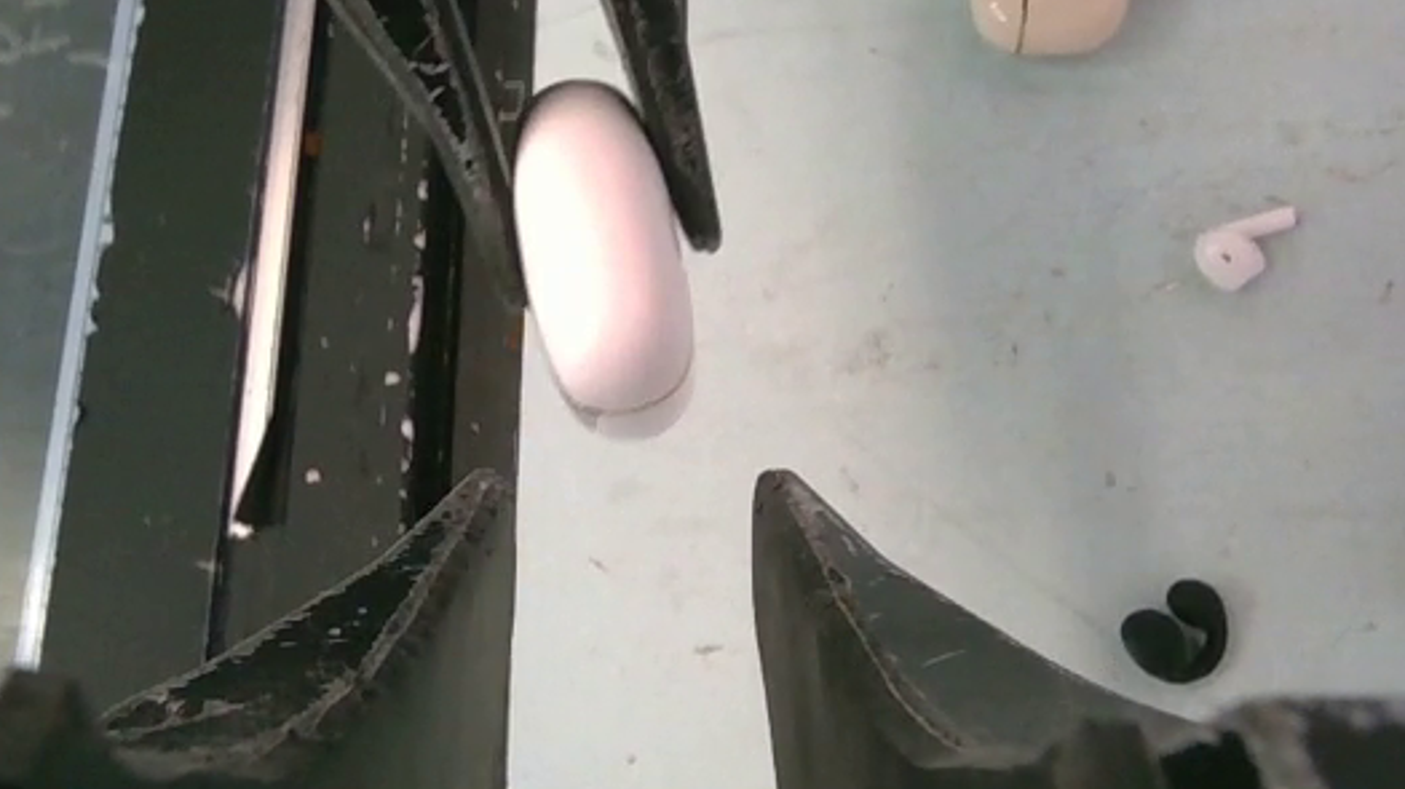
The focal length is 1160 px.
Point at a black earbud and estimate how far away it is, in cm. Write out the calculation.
Pixel: (1178, 640)
Opposite edges: (1138, 667), (1225, 605)
Size in pixels = √((1225 - 1138)² + (667 - 605)²) = 107 px
Physical size ≈ 2.8 cm
Distance from the camera = focal length · physical size / size in pixels = 1160 · 2.8 / 107 = 30.4 cm
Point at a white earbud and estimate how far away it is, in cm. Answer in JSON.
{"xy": [1227, 252], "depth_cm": 30.8}
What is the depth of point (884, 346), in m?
0.333
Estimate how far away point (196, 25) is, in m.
0.417
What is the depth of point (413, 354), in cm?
36.3
